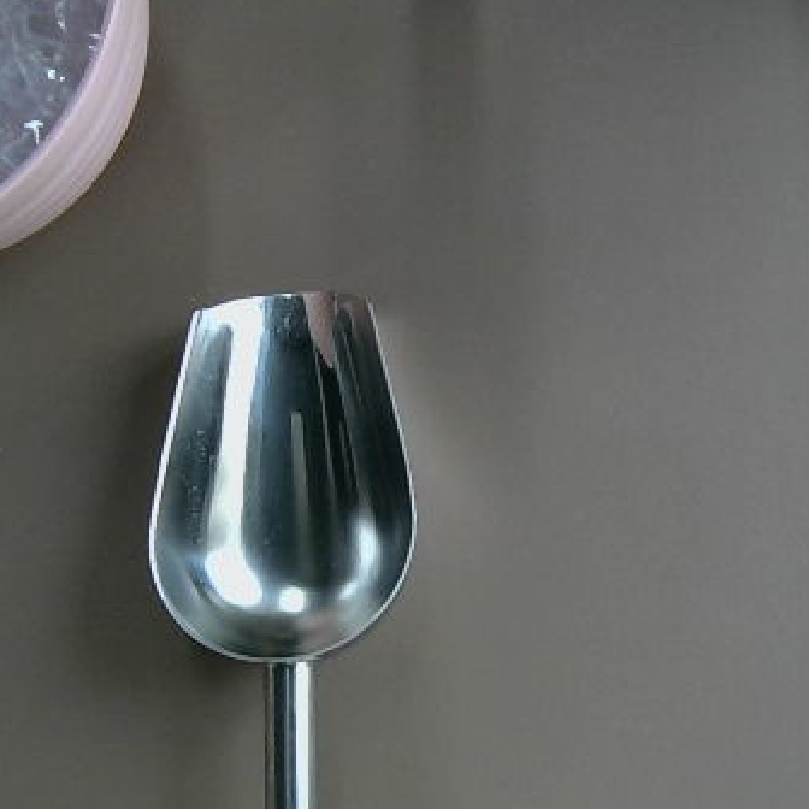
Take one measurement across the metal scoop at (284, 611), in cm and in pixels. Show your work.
Physical size ≈ 7.6 cm
Edges: (157, 588), (366, 626)
Size in the image = √((366 - 157)² + (626 - 588)²) = 212 px
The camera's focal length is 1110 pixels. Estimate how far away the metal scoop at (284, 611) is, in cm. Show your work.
Distance = focal length · physical size / size in the image = 1110 · 7.6 / 212 = 39.8 cm
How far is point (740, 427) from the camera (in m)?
0.429
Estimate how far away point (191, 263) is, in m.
0.447
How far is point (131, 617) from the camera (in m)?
0.444
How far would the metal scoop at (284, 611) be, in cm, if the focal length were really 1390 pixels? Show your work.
Distance = focal length · physical size / size in the image = 1390 · 7.6 / 212 = 49.8 cm
